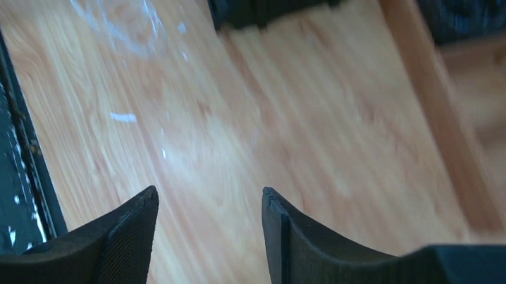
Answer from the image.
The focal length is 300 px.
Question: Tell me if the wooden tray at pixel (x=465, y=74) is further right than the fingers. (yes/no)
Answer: Yes.

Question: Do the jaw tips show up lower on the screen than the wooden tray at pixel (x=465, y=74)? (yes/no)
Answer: Yes.

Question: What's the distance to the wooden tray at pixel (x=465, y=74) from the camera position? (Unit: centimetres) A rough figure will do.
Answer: 33 centimetres.

